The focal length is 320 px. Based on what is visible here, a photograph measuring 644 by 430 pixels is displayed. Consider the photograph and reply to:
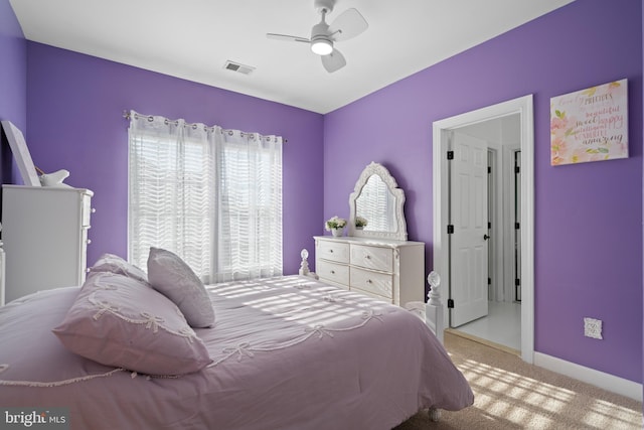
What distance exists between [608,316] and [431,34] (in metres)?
2.60

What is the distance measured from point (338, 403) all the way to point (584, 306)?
213 centimetres

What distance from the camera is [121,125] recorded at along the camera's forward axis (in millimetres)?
3357

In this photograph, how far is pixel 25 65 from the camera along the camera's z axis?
9.46ft

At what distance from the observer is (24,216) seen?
7.44ft

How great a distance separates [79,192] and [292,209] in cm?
260

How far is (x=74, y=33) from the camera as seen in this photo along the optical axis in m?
2.83

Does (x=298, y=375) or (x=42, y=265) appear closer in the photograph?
(x=298, y=375)

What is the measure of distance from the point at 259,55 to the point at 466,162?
97.9 inches

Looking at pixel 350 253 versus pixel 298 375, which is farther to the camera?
pixel 350 253

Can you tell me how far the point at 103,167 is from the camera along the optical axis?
327cm

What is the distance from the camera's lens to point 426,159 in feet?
11.6

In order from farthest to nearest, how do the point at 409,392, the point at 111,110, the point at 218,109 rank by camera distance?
1. the point at 218,109
2. the point at 111,110
3. the point at 409,392

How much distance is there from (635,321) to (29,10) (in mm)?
4949

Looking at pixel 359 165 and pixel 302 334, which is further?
pixel 359 165

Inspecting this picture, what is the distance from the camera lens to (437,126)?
3.40m

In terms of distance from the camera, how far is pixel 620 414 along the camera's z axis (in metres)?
1.98

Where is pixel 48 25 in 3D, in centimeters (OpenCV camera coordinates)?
(-229, -159, 272)

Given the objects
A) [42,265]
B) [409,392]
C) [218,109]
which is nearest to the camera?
[409,392]

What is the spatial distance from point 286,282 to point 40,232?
5.86 ft

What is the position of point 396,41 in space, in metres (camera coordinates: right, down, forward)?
(0.69, -1.59, 2.97)

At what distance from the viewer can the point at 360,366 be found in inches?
57.8

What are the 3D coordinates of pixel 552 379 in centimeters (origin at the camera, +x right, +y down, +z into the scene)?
(172, 122, 241)
